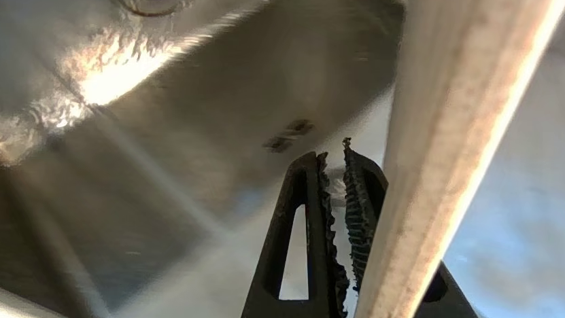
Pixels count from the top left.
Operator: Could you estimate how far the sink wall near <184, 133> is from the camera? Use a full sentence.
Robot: The depth of the sink wall near <184, 133> is 461 mm.
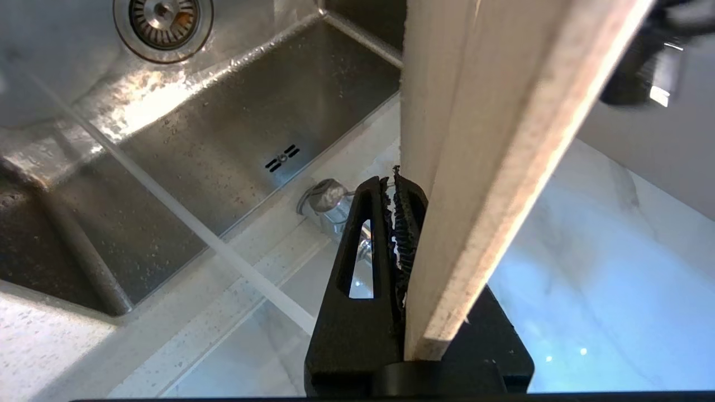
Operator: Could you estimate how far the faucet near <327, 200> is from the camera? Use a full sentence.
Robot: The depth of the faucet near <327, 200> is 430 mm.
